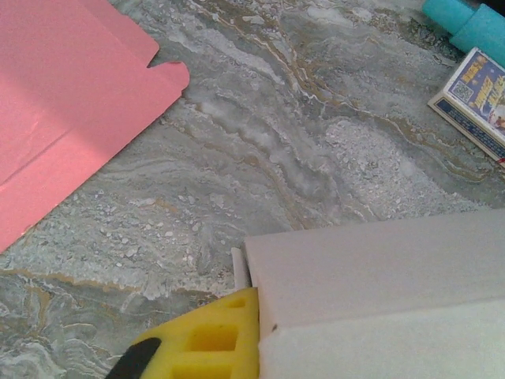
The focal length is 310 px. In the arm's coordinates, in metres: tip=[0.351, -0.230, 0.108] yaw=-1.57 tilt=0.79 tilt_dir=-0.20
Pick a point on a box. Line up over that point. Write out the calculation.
Box: pixel (470, 102)
Where the gripper would land: (229, 299)
Gap right in the picture ≈ 0.169 m
Gap up in the picture ≈ 0.136 m
Picture right, in the arm's axes = (cos(yaw), sin(yaw)) = (cos(-1.57), sin(-1.57)) = (0.001, -1.000)
Picture up, in the arm's axes = (-sin(yaw), cos(yaw)) = (1.000, 0.001)
Move = gap right × picture right + gap up × picture up = 0.169 × (0.001, -1.000) + 0.136 × (1.000, 0.001) = (0.136, -0.169) m
New position = tip + move = (0.351, -0.230) + (0.136, -0.169) = (0.487, -0.399) m
Length of the move = √(0.136² + (-0.169)²) = 0.217 m
Lined up before moving (within 0.02 m)? 0.217 ≥ 0.02, so no
